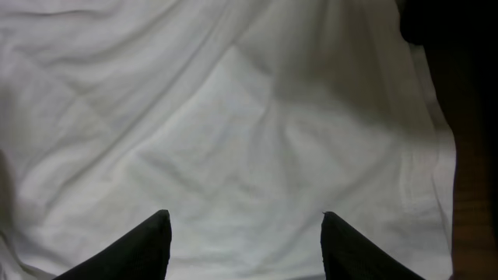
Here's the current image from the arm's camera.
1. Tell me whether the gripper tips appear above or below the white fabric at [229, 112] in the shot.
The gripper tips appear below the white fabric at [229, 112] in the shot.
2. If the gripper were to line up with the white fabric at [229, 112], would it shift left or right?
Easy: left.
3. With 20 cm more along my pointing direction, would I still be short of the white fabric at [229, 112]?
no
